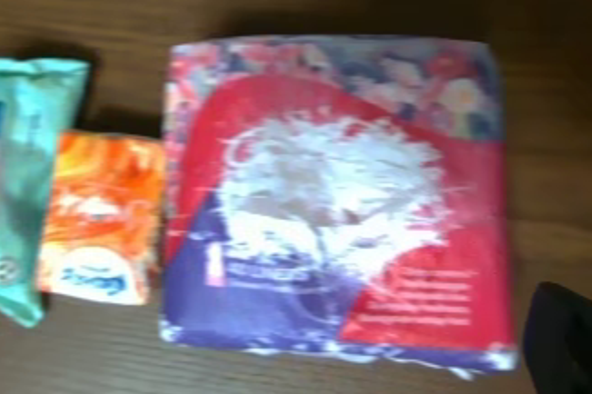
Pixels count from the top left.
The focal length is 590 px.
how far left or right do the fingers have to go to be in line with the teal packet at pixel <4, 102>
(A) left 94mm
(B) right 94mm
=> A
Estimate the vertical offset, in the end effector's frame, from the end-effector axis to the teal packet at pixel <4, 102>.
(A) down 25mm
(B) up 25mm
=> A
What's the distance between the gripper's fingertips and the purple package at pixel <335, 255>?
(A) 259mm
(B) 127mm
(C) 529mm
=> B
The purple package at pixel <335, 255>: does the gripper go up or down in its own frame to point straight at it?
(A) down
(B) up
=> A
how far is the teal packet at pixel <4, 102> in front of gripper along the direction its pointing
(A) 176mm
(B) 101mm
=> A
